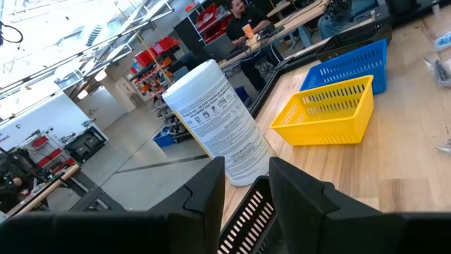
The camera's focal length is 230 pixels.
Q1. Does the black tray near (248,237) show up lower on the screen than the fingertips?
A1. yes

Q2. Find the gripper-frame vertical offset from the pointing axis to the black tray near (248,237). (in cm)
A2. down by 17.6

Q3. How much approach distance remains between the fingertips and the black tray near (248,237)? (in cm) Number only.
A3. 13.2

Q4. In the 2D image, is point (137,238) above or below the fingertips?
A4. below

